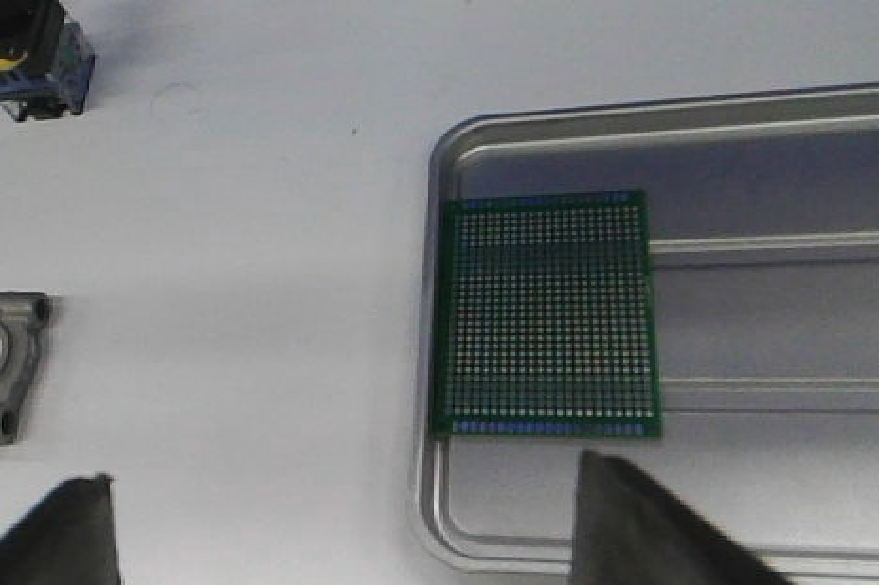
**How much farther forward along the approach axis is the tray seen at [792, 203] than the fingertips, in mm?**
166 millimetres.

**Relative to the hand, does the tray seen at [792, 203] fall on the left or right?**
Right.

